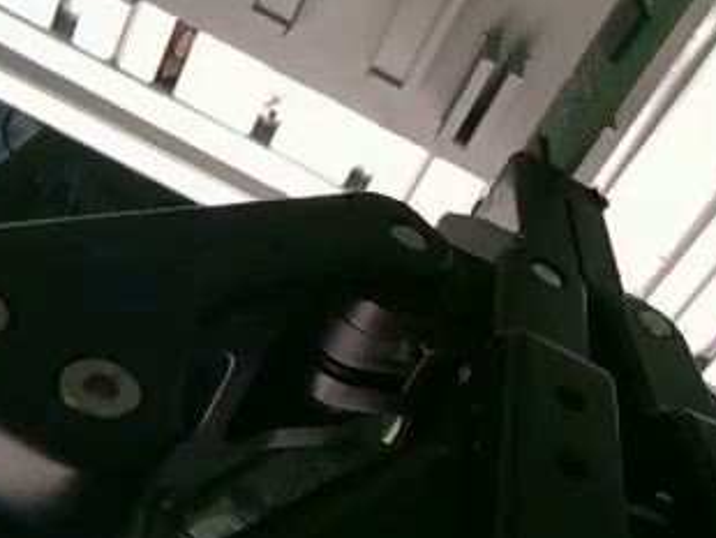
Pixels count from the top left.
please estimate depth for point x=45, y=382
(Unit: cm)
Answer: 7.6
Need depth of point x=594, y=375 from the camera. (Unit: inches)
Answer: 3.9
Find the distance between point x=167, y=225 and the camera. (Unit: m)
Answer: 0.099
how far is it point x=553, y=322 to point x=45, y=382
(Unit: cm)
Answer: 6.1
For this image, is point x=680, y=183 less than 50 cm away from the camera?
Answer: yes
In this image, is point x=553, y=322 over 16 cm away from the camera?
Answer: no
